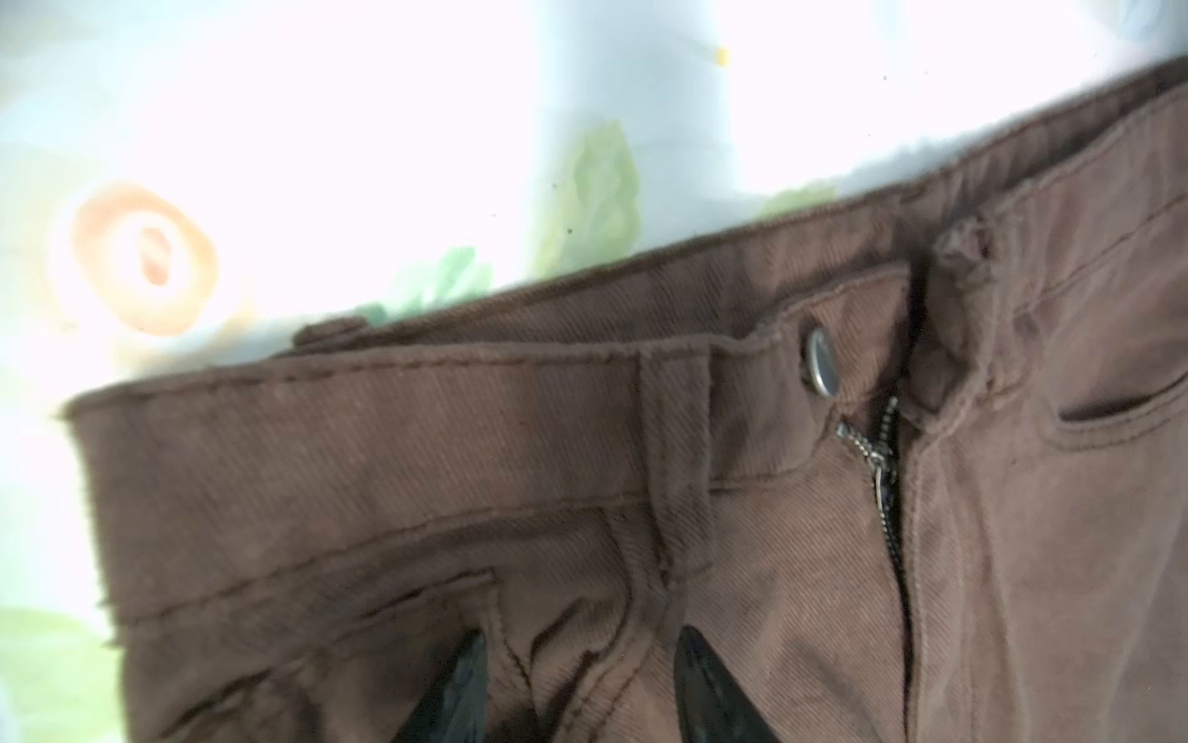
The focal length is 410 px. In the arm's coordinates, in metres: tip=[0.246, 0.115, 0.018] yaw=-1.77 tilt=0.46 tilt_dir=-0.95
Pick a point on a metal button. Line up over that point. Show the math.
Metal button: at (822, 370)
Going straight down, the gripper lands at: (572, 636)
Offset right in the picture: about 0.071 m
Offset up in the picture: about 0.055 m
Picture right, in the arm's axes = (cos(yaw), sin(yaw)) = (cos(-1.77), sin(-1.77)) = (-0.198, -0.980)
Picture up, in the arm's axes = (-sin(yaw), cos(yaw)) = (0.980, -0.198)
Move = offset right * picture right + offset up * picture up = 0.071 * (-0.198, -0.980) + 0.055 * (0.980, -0.198) = (0.040, -0.080) m
New position = tip + move = (0.246, 0.115) + (0.040, -0.080) = (0.286, 0.035) m
Distance to move = sqrt(0.040^2 + (-0.080)^2) = 0.089 m
Already lined up (within 0.02 m)? 0.089 >= 0.02, so no
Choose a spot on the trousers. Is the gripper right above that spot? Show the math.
Trousers: at (642, 514)
Going straight down, the gripper lands at: (572, 636)
Offset right in the picture: about 0.019 m
Offset up in the picture: about 0.024 m
Picture right, in the arm's axes = (cos(yaw), sin(yaw)) = (cos(-1.77), sin(-1.77)) = (-0.198, -0.980)
Picture up, in the arm's axes = (-sin(yaw), cos(yaw)) = (0.980, -0.198)
Move = offset right * picture right + offset up * picture up = 0.019 * (-0.198, -0.980) + 0.024 * (0.980, -0.198) = (0.020, -0.023) m
New position = tip + move = (0.246, 0.115) + (0.020, -0.023) = (0.266, 0.092) m
Distance to move = sqrt(0.020^2 + (-0.023)^2) = 0.030 m
Lined up (within 0.02 m)? 0.030 >= 0.02, so no
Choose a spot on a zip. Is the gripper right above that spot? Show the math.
Zip: at (880, 463)
Going straight down, the gripper lands at: (572, 636)
Offset right in the picture: about 0.097 m
Offset up in the picture: about 0.029 m
Picture right, in the arm's axes = (cos(yaw), sin(yaw)) = (cos(-1.77), sin(-1.77)) = (-0.198, -0.980)
Picture up, in the arm's axes = (-sin(yaw), cos(yaw)) = (0.980, -0.198)
Move = offset right * picture right + offset up * picture up = 0.097 * (-0.198, -0.980) + 0.029 * (0.980, -0.198) = (0.009, -0.101) m
New position = tip + move = (0.246, 0.115) + (0.009, -0.101) = (0.255, 0.014) m
Distance to move = sqrt(0.009^2 + (-0.101)^2) = 0.101 m
Lined up (within 0.02 m)? 0.101 >= 0.02, so no
